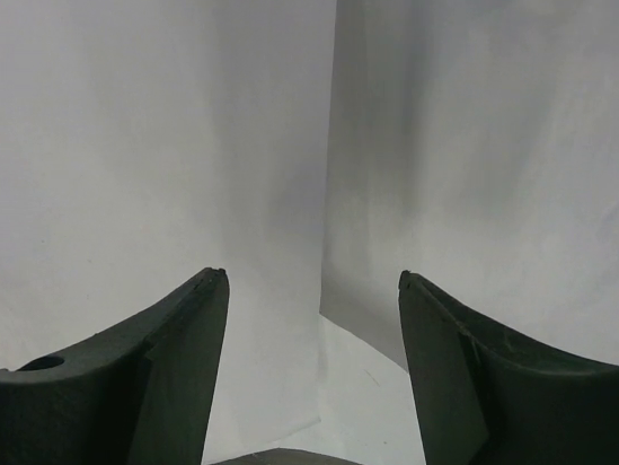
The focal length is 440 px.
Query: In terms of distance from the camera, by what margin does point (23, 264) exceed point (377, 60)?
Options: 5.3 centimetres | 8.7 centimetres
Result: 5.3 centimetres
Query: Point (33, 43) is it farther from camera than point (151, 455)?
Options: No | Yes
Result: Yes
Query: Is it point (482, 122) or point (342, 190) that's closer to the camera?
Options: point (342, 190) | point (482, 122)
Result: point (482, 122)
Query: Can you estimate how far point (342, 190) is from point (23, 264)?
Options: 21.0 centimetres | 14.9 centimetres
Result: 14.9 centimetres
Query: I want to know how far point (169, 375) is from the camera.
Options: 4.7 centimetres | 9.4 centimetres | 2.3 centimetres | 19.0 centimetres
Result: 9.4 centimetres
